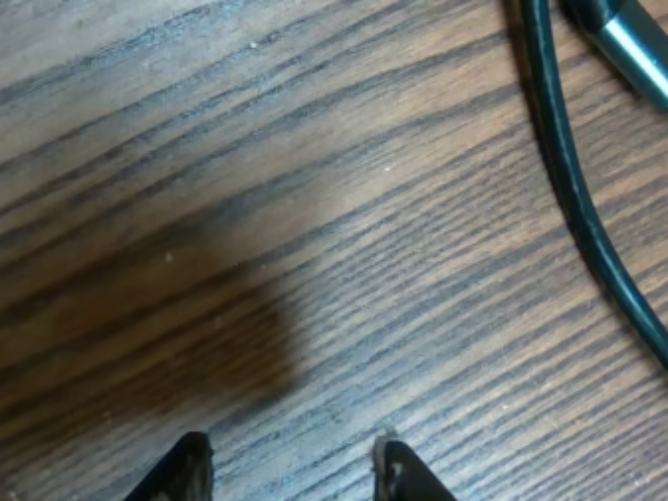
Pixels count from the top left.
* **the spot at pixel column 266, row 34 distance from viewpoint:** 11 cm
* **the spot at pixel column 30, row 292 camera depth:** 10 cm
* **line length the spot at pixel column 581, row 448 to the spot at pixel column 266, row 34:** 10 cm
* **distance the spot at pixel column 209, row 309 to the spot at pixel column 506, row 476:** 7 cm
